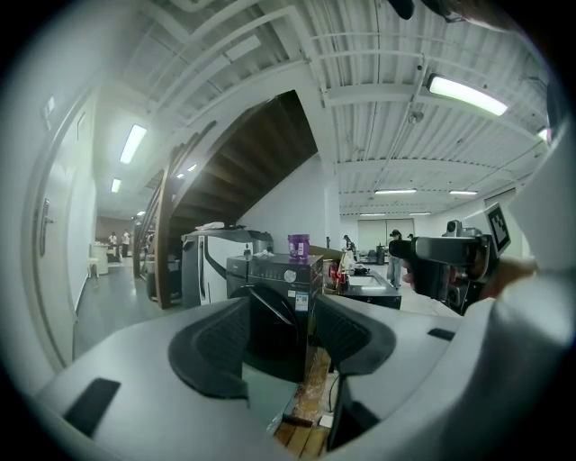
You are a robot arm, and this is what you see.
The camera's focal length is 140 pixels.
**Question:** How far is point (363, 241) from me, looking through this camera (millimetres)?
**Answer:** 5101

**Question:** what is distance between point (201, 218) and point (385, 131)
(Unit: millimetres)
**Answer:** 3191

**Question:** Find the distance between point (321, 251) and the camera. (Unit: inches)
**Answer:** 61.7

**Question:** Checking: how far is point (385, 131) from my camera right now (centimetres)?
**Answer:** 149.7

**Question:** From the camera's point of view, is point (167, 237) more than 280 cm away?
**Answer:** no

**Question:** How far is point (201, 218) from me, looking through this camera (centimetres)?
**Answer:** 197.1

